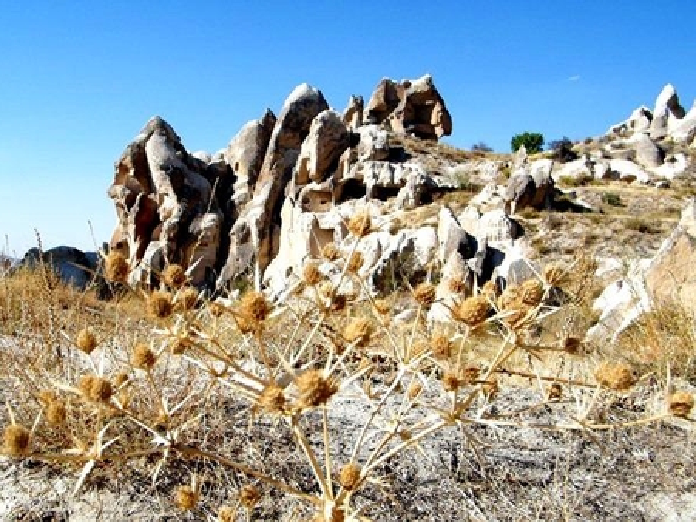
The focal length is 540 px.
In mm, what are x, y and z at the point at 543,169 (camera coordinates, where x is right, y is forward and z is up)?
(5578, 15647, 2624)

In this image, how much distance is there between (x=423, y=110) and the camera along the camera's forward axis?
93.7 ft

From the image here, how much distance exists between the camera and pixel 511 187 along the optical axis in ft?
50.6

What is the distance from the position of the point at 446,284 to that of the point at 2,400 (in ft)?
6.07

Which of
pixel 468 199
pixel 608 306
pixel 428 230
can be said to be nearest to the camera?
pixel 608 306

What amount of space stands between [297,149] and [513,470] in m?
21.1

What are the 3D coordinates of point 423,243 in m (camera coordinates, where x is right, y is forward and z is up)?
(1.79, 12.92, 0.43)

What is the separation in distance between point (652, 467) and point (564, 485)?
0.40m

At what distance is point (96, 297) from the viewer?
5.21 m

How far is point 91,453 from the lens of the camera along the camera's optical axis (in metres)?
0.68

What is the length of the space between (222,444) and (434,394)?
1004 mm

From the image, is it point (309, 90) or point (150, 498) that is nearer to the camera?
point (150, 498)

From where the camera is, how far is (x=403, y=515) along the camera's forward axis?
5.03ft

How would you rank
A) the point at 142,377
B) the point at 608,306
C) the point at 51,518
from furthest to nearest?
the point at 608,306 > the point at 142,377 > the point at 51,518

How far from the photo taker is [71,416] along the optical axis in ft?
5.76

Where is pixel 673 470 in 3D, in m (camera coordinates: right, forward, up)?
(1.11, 1.88, -0.71)

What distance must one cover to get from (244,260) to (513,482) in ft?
57.1

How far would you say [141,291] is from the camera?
90cm

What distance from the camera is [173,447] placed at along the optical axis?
28.4 inches

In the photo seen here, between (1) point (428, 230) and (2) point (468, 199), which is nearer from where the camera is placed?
(1) point (428, 230)

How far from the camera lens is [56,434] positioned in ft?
5.87

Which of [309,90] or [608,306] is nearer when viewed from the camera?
[608,306]

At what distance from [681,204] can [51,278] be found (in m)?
18.4
